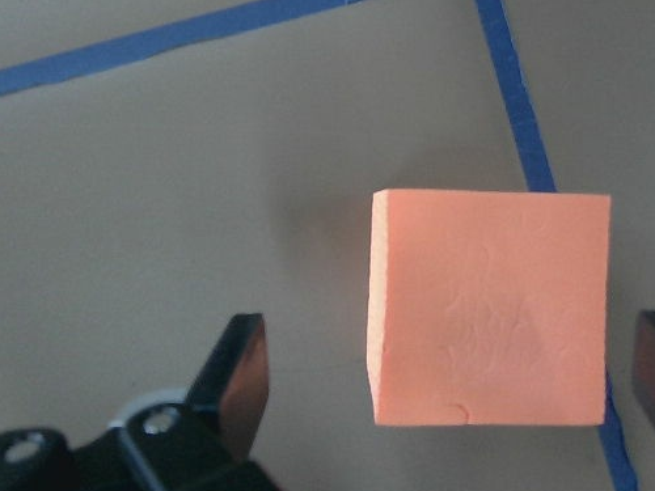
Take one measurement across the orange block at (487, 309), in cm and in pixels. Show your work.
Physical size ≈ 6.1 cm
Endpoints: (484, 425), (491, 193)
Apparent size = √((491 − 484)² + (425 − 193)²) = 232 px
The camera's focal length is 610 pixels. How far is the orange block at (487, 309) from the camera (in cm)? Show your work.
Distance = focal length × physical size ÷ apparent size = 610 × 6.1 ÷ 232 = 16.0 cm
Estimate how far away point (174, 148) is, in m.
0.214
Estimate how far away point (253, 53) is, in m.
0.217
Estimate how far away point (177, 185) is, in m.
0.214
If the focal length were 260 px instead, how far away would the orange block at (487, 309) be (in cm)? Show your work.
Distance = focal length × physical size ÷ apparent size = 260 × 6.1 ÷ 232 = 6.8 cm
